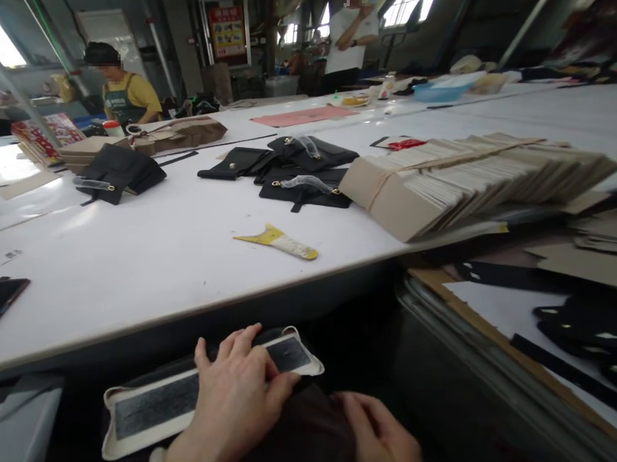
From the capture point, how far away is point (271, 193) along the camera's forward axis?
0.643m

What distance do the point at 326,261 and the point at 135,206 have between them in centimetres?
55.0

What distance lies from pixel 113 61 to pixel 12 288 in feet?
6.379

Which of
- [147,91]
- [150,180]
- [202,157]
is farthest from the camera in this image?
[147,91]

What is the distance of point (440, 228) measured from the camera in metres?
0.589

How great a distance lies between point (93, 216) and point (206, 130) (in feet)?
2.291

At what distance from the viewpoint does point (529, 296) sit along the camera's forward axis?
1.975 ft

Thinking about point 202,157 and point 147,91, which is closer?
point 202,157

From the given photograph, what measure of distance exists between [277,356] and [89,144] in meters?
0.979

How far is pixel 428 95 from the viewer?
1584mm

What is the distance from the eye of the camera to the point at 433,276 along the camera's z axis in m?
0.597

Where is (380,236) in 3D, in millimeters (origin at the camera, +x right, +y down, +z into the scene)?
(132, 14, 552)

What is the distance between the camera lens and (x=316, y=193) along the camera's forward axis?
2.138ft

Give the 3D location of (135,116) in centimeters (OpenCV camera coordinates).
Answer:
(-120.6, -110.3, 137.0)

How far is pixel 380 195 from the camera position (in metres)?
0.549

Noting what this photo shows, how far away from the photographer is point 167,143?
0.897 m

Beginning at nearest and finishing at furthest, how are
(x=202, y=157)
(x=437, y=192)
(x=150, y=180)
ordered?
(x=437, y=192) → (x=150, y=180) → (x=202, y=157)

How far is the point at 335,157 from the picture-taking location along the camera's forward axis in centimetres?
82.2

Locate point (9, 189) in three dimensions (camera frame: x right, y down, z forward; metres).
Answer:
(-1.045, -0.195, 0.553)

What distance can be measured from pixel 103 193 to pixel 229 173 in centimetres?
39.4

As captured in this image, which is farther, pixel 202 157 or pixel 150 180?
pixel 202 157

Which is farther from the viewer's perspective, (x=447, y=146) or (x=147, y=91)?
(x=147, y=91)

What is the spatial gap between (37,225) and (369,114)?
1.589m
